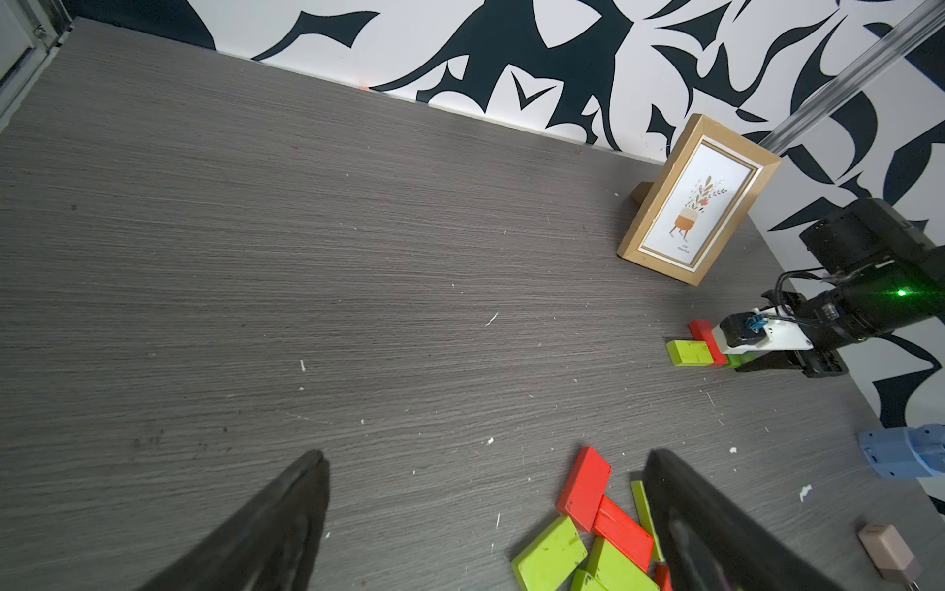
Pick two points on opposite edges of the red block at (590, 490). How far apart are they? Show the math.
True size ≈ 3.6 cm
Opposite edges: (567, 481), (603, 496)
Size in the image = √((603 − 567)² + (496 − 481)²) = 39 px
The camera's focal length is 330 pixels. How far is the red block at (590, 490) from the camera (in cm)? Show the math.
Distance = focal length × true size / size in the image = 330 × 3.6 / 39 = 30.5 cm
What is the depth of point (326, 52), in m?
0.46
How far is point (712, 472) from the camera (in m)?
0.38
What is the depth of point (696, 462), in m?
0.37
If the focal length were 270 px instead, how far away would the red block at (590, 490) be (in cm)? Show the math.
Distance = focal length × true size / size in the image = 270 × 3.6 / 39 = 24.9 cm
